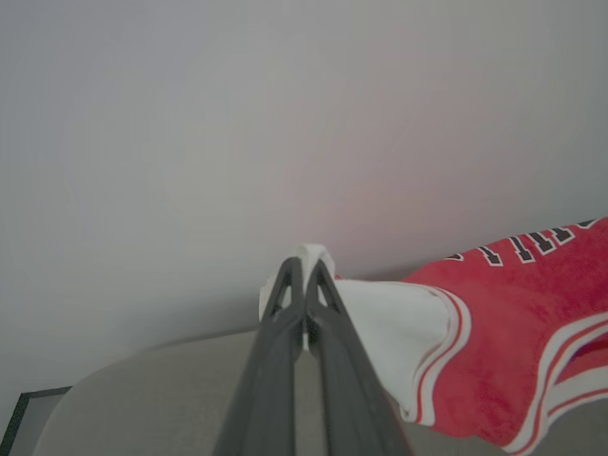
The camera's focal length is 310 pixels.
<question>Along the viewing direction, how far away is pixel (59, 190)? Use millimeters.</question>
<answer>It's 334mm away.</answer>
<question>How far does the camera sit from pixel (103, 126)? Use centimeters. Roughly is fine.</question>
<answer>Close to 29cm.</answer>
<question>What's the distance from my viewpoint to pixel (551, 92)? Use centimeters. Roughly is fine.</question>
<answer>Looks like 31cm.</answer>
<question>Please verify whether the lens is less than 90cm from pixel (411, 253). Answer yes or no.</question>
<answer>yes</answer>
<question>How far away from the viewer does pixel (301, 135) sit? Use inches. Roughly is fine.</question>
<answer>It's 12in away.</answer>
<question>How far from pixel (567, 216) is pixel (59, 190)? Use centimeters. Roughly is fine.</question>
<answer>That's roughly 66cm.</answer>
